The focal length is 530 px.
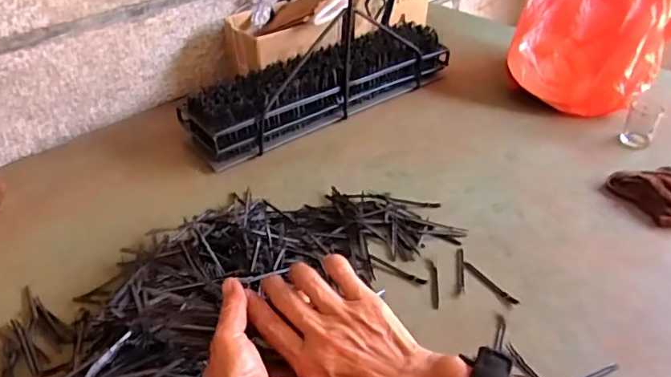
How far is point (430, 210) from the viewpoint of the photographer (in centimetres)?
86.0

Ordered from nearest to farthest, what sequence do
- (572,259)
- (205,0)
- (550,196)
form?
(572,259)
(550,196)
(205,0)

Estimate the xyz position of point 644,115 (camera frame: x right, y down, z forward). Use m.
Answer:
(0.531, -0.127, 0.961)

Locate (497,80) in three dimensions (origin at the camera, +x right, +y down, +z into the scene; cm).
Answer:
(33.6, -22.7, 113.8)

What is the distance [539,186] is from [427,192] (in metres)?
0.182

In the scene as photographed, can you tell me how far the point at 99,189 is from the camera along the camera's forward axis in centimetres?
83.9

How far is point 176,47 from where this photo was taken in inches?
43.33

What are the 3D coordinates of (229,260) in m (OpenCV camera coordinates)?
(-0.135, 0.091, 0.679)

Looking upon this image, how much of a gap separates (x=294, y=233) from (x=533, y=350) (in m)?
0.345

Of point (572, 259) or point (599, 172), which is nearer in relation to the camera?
point (572, 259)

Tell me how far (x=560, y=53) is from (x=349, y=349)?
0.901 m

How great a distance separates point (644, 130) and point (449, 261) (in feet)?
1.550

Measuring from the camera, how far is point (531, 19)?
42.25 inches

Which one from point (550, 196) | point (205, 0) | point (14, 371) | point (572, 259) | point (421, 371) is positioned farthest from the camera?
point (205, 0)

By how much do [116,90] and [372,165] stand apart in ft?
1.789

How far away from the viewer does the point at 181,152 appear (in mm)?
971

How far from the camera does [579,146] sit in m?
0.996

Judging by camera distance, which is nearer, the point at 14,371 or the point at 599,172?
the point at 14,371

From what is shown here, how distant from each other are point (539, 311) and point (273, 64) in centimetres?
64.8

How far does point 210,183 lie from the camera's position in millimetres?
908

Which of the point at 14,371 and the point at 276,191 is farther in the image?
the point at 276,191

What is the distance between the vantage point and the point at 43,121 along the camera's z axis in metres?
0.979

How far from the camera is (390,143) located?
105.4 cm
